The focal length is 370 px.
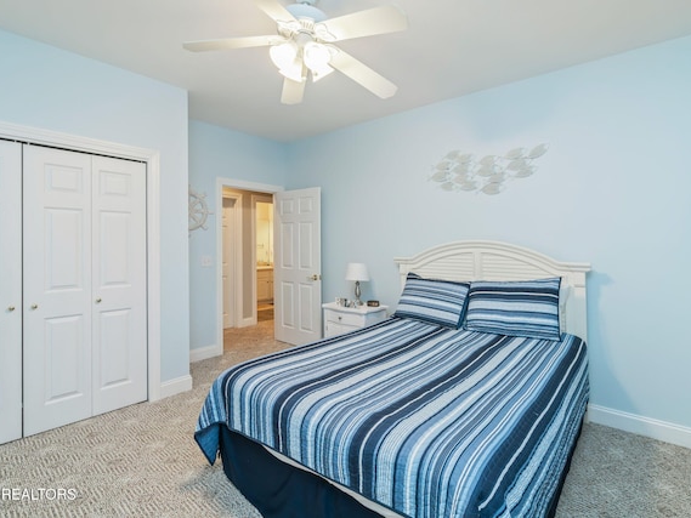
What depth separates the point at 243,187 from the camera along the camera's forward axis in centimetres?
452

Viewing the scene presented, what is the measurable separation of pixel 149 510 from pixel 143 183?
2.31 metres

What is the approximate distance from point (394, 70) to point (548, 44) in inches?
41.7

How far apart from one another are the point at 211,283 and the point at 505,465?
3.80 metres

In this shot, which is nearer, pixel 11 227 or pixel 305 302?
pixel 11 227

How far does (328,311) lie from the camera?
3789mm

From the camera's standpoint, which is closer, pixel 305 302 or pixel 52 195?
pixel 52 195

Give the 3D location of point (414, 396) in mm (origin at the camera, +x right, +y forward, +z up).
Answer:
(299, 1589, -590)

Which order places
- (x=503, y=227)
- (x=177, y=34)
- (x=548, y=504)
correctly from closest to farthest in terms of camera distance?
(x=548, y=504)
(x=177, y=34)
(x=503, y=227)

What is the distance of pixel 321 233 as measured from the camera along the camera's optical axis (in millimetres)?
4478

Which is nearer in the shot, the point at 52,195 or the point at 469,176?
the point at 52,195

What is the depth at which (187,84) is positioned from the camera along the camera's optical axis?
10.2 feet

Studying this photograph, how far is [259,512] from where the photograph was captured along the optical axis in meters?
1.80

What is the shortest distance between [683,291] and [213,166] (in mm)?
4330

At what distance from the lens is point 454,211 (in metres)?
3.41

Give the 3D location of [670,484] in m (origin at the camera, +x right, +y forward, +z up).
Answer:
(1.75, 1.95, -1.22)

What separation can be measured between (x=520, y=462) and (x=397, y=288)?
105 inches

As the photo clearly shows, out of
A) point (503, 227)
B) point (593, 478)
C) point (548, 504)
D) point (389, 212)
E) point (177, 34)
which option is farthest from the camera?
point (389, 212)

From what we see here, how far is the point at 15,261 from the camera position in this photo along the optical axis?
97.4 inches

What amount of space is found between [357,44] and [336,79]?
55 cm

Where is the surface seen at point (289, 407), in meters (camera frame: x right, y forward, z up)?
(-0.23, 1.57, -0.63)

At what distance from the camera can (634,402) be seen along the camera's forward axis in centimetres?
254

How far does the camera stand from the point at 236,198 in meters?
5.87
